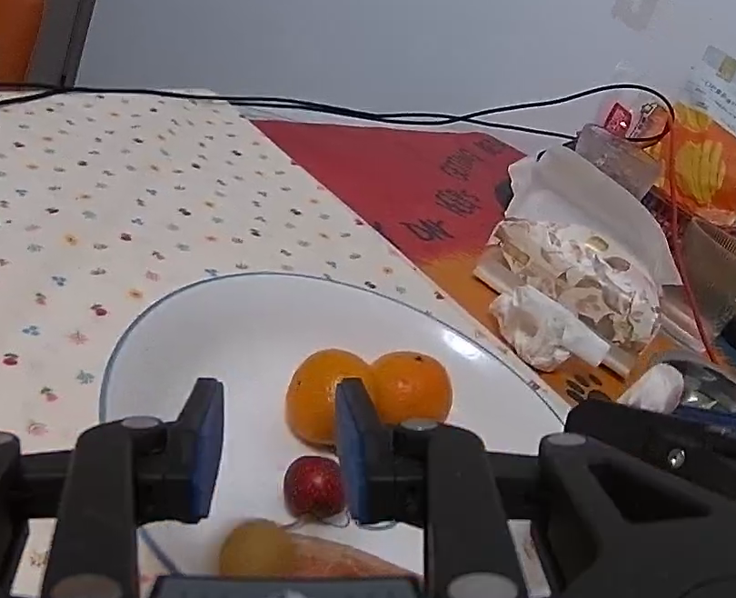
Question: Looking from the camera, how much further away is the spot at column 435, row 483 than the spot at column 711, row 514?
Answer: 2.1 centimeters.

Question: Depth-wise, which is further back, the spot at column 611, row 72 or the spot at column 279, row 136?
Answer: The spot at column 611, row 72.

Question: Checking: how far is the spot at column 672, row 142 from my camera right now?
Answer: 71.8 centimeters.

Question: What's the additional depth of the spot at column 333, row 57 compared with the spot at column 610, row 533?
Answer: 104.6 centimeters.

